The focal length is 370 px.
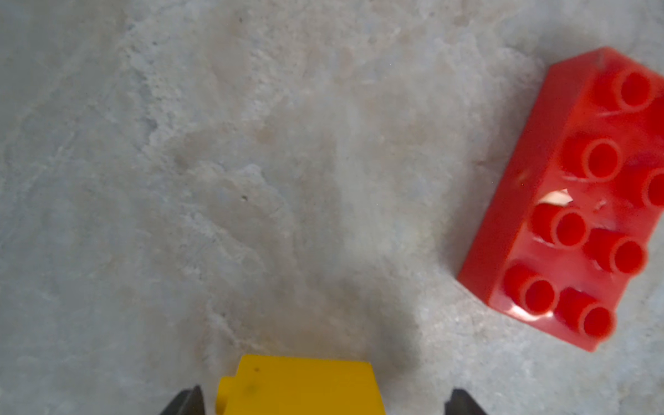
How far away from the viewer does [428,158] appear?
107mm

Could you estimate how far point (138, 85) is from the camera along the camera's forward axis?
98 mm

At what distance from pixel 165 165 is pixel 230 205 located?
0.066 feet

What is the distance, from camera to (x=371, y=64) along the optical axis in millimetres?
102

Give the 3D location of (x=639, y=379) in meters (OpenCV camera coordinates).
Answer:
(0.097, 0.051, 0.122)

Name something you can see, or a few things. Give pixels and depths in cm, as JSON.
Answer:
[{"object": "red brick", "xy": [589, 200], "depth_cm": 9.4}, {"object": "marble table", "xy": [30, 200], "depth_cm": 10.0}]

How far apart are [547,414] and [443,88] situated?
0.100 meters

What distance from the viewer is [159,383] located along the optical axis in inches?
4.33

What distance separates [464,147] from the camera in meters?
0.107

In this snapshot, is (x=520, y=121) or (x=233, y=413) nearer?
(x=233, y=413)

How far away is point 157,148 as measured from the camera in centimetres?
10.0

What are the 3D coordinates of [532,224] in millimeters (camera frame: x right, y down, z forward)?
(49, 4, 93)

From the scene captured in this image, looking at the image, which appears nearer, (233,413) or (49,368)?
(233,413)

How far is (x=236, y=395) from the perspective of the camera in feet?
0.301

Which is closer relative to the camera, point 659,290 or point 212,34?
point 212,34

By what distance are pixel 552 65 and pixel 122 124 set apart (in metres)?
0.120

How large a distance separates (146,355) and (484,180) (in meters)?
0.109

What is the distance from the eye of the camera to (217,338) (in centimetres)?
10.9
